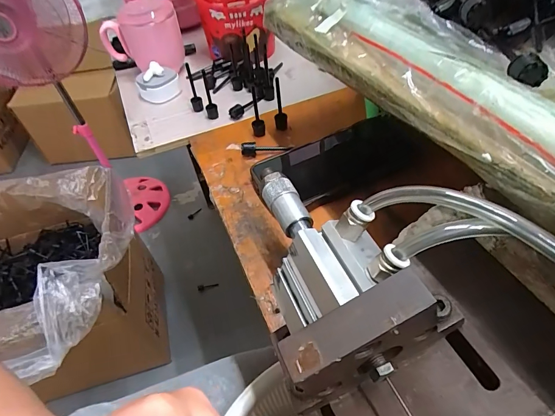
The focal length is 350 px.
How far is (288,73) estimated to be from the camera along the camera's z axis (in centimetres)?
52.4

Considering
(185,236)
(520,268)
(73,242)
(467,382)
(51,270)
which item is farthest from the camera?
(185,236)

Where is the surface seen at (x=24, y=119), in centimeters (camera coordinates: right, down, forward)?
(-102.3, -35.7, 139.9)

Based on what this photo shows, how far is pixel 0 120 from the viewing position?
1.451 meters

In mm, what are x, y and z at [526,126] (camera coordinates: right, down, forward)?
(113, -37, 157)

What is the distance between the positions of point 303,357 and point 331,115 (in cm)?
33.4

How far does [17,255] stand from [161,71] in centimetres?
74.5

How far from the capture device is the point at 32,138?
146.4 centimetres

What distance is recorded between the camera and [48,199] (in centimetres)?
79.4

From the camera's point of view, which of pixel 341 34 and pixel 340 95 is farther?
pixel 340 95

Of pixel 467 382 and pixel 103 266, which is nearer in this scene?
pixel 467 382

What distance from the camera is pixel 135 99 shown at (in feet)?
1.618

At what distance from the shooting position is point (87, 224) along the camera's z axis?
913 mm

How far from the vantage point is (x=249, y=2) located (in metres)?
0.471

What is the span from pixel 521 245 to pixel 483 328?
67 millimetres

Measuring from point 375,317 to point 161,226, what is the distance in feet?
4.024

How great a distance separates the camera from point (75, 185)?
2.617 feet

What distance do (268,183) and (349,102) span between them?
0.774 ft

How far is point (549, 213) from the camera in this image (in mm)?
149

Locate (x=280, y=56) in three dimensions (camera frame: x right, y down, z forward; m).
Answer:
(0.004, -0.229, 0.524)

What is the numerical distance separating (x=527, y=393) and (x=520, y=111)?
13.8 centimetres

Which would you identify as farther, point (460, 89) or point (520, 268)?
point (520, 268)

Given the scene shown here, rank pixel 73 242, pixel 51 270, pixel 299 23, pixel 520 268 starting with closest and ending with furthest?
1. pixel 520 268
2. pixel 299 23
3. pixel 51 270
4. pixel 73 242
